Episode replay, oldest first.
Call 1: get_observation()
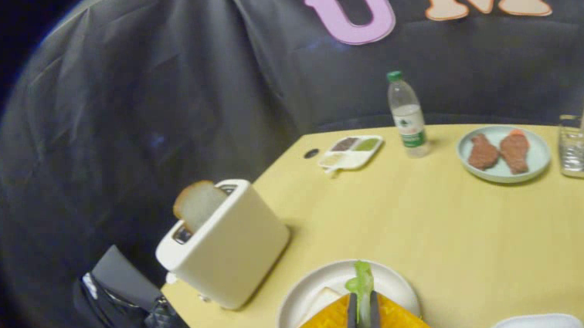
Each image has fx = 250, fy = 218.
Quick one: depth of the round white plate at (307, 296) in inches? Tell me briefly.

13.2 inches.

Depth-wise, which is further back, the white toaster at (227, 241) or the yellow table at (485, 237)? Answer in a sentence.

The white toaster is further.

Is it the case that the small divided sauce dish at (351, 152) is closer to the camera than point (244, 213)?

no

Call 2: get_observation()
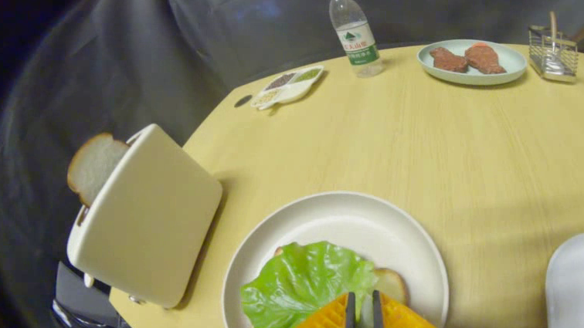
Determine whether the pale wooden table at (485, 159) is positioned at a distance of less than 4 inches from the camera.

no

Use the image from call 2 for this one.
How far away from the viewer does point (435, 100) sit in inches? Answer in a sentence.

It's about 13.1 inches away.

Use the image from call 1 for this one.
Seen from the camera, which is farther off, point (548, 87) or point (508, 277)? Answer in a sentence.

It would be point (548, 87).

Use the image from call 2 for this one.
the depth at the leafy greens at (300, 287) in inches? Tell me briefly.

Roughly 6.8 inches from the viewpoint.

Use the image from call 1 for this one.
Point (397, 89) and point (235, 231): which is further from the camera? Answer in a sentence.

The more distant is point (397, 89).

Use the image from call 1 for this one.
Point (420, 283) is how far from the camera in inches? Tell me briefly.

10.8 inches, roughly.

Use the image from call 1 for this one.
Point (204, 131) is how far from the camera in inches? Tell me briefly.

Approximately 39.0 inches.

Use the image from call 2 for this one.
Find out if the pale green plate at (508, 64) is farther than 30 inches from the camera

no

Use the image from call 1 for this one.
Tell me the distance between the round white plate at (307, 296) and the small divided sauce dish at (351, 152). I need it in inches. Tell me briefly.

Somewhere around 17.6 inches.

